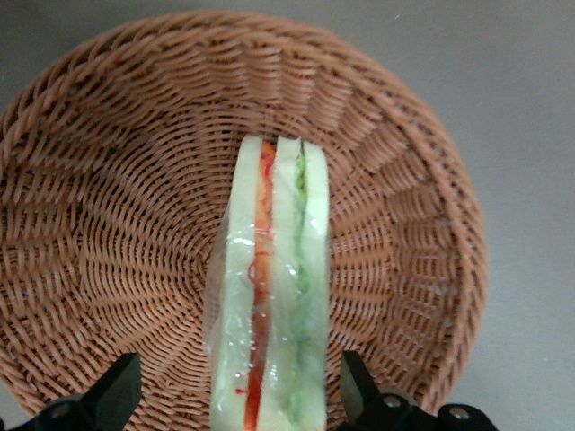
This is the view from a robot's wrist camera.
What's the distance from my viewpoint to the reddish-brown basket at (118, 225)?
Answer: around 223mm
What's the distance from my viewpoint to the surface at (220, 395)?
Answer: around 157mm
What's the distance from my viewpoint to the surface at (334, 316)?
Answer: around 239mm
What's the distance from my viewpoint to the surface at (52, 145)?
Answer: around 190mm
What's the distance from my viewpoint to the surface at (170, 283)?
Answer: around 235mm
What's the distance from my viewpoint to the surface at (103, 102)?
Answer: around 190mm
